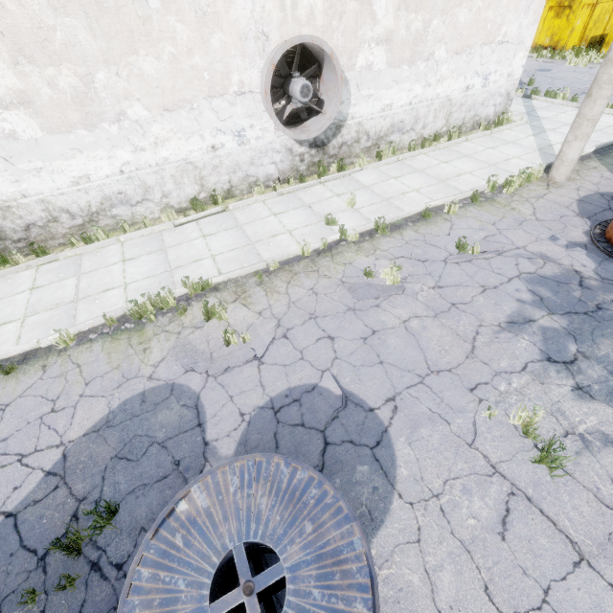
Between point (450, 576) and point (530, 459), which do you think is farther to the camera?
point (530, 459)

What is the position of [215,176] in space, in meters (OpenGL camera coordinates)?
(-2.64, 3.74, -8.84)

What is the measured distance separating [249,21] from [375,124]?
467 centimetres

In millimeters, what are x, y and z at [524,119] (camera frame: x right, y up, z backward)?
(8453, 7264, -11891)

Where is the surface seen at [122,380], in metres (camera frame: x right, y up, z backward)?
(-3.04, -1.23, -5.06)

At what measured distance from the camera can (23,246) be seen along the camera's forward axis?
7.88 m

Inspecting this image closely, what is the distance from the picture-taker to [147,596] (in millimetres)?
2506

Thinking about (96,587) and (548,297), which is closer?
(96,587)

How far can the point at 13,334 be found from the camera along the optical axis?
19.8 feet

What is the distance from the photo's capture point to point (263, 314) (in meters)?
5.86

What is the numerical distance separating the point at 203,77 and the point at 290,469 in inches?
339

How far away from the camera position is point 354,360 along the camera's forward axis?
4965mm

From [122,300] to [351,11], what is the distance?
9040mm

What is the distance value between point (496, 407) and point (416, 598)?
2.44 m

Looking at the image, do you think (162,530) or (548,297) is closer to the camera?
(162,530)

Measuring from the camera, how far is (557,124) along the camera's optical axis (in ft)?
37.9

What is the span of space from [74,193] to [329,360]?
766 cm

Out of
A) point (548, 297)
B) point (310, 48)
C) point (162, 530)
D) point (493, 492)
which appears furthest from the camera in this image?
point (310, 48)

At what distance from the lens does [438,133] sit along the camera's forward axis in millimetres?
11273

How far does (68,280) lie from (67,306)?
104 cm

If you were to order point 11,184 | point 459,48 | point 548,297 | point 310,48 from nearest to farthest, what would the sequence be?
1. point 548,297
2. point 11,184
3. point 310,48
4. point 459,48

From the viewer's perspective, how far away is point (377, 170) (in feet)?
32.6

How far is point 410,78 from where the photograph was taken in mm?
9523
